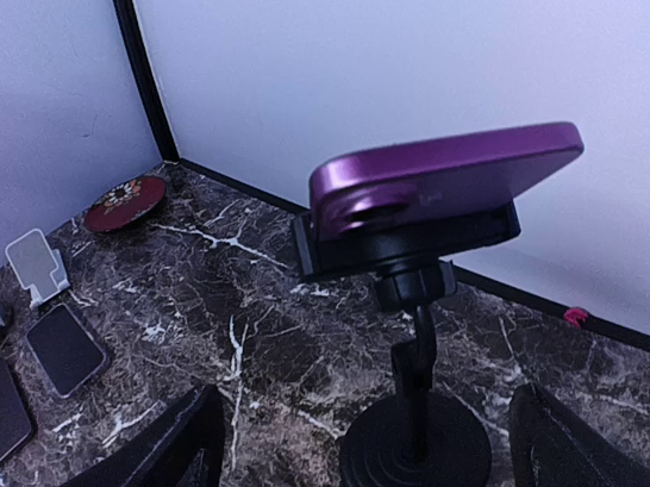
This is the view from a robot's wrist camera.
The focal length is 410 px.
The lateral correction needed for the black phone stand @ 417,438 is to the right.
To line the gripper up with the black phone stand @ 417,438 in its own frame, it must move 14.2 cm down.
Only counting the approach direction, the black phone stand @ 417,438 is forward of the fingertip plane by 7.7 cm.
